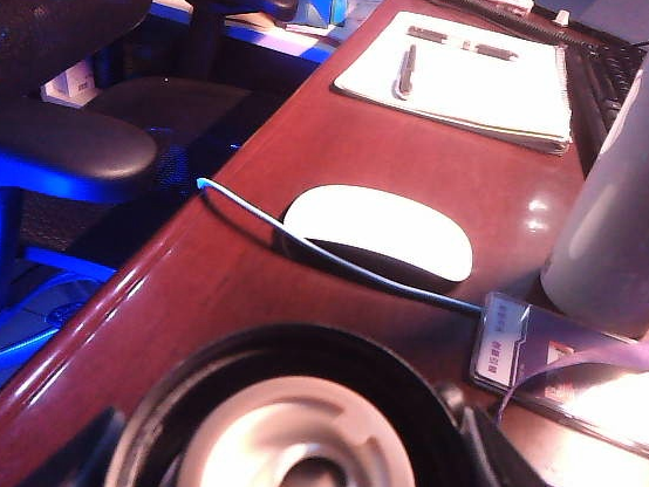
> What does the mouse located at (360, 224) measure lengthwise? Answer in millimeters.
around 115 mm
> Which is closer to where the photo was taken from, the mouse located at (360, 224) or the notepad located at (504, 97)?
The mouse sits closer.
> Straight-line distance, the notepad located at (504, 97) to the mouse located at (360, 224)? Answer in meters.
Around 0.287 m.
